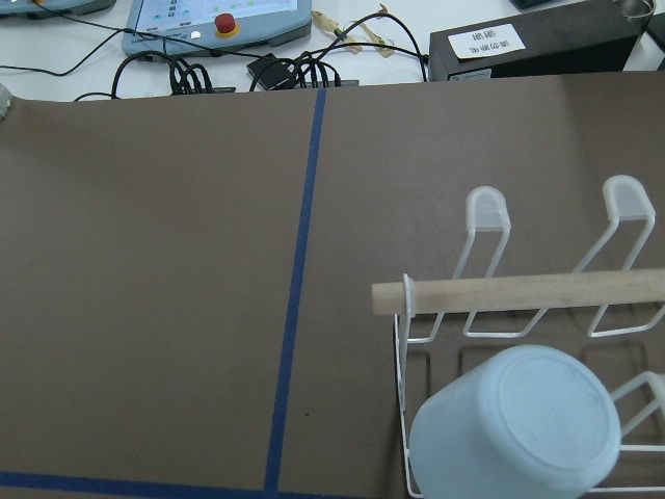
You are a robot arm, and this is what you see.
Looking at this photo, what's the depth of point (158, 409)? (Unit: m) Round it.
Looks like 0.37 m.
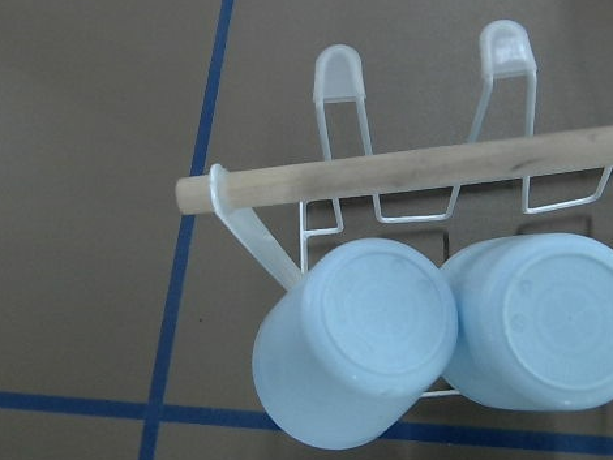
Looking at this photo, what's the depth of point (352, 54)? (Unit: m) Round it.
Looks like 0.24 m.
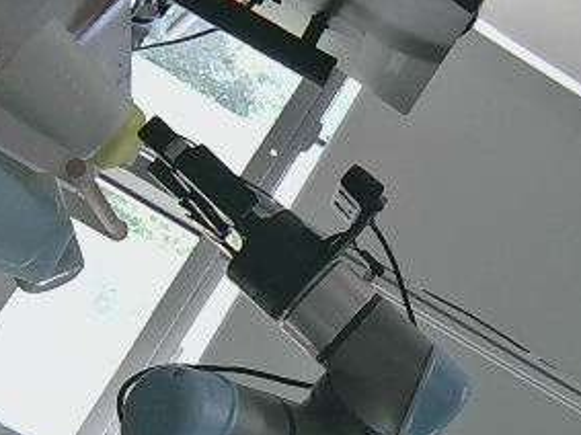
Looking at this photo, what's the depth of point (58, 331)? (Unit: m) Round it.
Looks like 2.73 m.
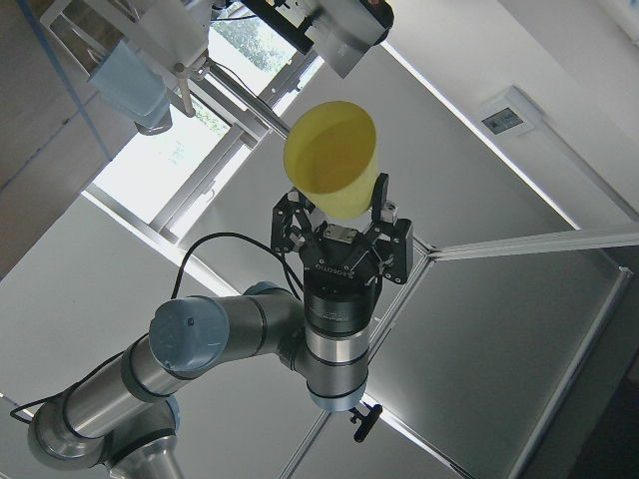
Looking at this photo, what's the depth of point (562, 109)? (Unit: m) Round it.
Looks like 2.34 m.
